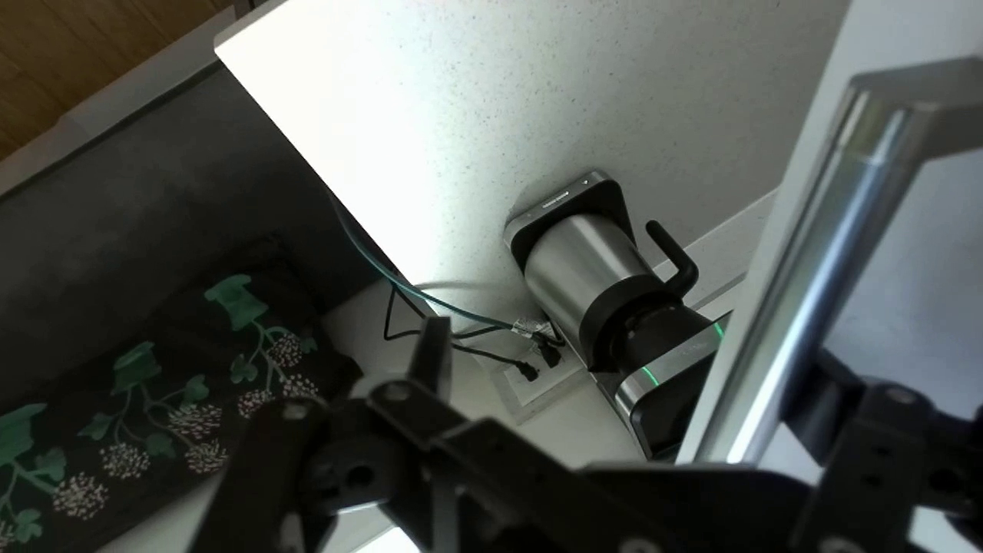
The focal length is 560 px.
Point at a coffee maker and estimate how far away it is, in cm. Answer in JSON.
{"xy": [643, 340], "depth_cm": 61.0}
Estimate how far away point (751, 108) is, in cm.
81.6
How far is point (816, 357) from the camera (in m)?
0.131
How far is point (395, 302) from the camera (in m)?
0.992
